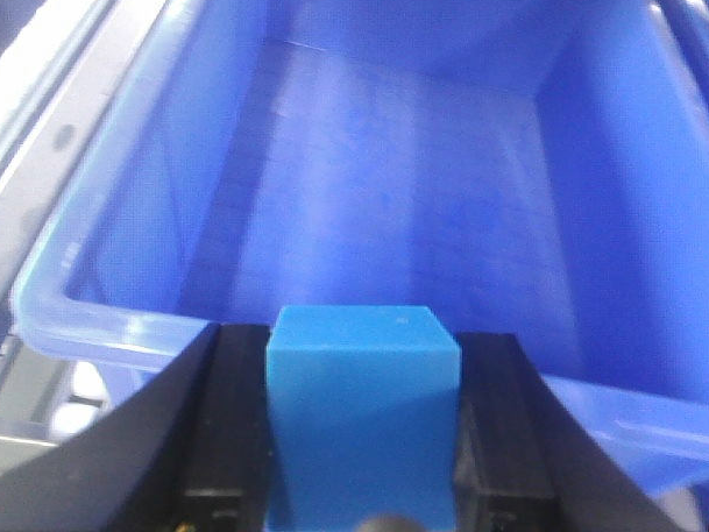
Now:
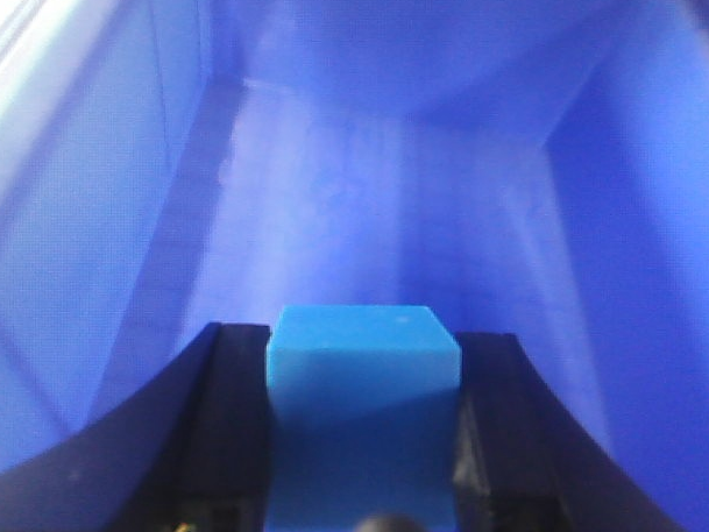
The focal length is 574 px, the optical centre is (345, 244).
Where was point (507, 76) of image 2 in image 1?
[502, 36]
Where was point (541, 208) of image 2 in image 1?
[530, 143]
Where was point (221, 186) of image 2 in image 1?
[277, 119]
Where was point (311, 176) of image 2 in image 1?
[345, 114]
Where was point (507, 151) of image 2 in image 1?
[503, 101]
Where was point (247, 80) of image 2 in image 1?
[293, 42]
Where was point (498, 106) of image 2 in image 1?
[496, 62]
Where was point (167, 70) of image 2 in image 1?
[242, 23]
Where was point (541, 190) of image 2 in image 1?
[530, 130]
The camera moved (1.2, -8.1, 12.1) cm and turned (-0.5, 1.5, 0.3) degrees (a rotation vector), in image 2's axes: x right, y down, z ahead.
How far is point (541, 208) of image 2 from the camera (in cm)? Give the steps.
Match in image 1: (530, 143)
Lens distortion: small
With the camera's turn undone = (530, 143) rotated by (0.5, -1.5, -0.3) degrees = (513, 138)
Shift in y = 138 − 208 = -70 px
Pixels from centre = 138 − 244 = -106 px
Depth = (focal length × move down − pixels from centre × move ahead) / shift = (574 × (-8.1) − (-106) × 12.1) / (-70) = (-4649.4 − (-1282.6)) / (-70) = -3366.8 / (-70) = 48.1 cm
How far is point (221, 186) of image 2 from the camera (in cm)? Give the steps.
Match in image 1: (277, 119)
Lens distortion: small
With the camera's turn undone = (277, 119) rotated by (0.5, -1.5, -0.3) degrees = (261, 114)
Shift in y = 114 − 186 = -72 px
Pixels from centre = 114 − 244 = -130 px
Depth = (focal length × move down − pixels from centre × move ahead) / shift = (574 × (-8.1) − (-130) × 12.1) / (-72) = (-4649.4 − (-1573)) / (-72) = -3076.4 / (-72) = 42.7 cm
